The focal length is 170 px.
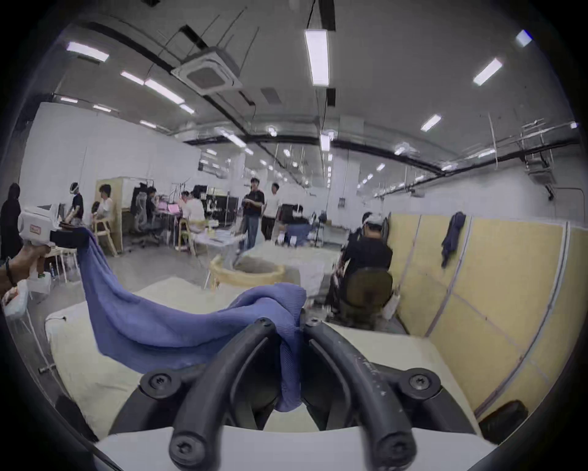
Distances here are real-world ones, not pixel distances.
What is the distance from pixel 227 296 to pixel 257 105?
7454 millimetres

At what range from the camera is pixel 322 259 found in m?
2.44

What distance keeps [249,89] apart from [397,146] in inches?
240.01

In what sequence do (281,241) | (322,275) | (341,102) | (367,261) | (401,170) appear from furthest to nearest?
(401,170) > (341,102) > (281,241) > (322,275) > (367,261)

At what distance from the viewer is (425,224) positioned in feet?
5.73

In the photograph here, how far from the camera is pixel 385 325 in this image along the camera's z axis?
1.71 metres

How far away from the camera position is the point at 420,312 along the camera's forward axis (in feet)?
4.59

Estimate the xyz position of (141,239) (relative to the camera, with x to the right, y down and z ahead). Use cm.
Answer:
(-330.7, 8.7, 281.6)

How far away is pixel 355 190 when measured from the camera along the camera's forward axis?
6.16m

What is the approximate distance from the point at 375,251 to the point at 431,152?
26.478 feet

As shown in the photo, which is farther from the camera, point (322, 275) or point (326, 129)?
point (326, 129)

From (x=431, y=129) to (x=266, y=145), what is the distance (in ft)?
23.63

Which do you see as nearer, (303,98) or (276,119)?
(303,98)

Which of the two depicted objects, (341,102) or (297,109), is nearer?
(341,102)

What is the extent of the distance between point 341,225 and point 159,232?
575.4 cm

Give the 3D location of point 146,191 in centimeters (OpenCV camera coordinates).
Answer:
(-301.9, -91.5, 263.6)

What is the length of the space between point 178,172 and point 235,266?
510.1 cm

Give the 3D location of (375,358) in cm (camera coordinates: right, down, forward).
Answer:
(42.5, 64.2, 69.6)

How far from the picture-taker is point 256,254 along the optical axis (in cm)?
220.7

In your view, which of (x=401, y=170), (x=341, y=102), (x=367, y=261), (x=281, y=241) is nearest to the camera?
(x=367, y=261)

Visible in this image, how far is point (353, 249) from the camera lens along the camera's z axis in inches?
58.04

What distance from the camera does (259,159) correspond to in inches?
298.68

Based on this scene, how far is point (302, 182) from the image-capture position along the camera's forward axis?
7462 millimetres
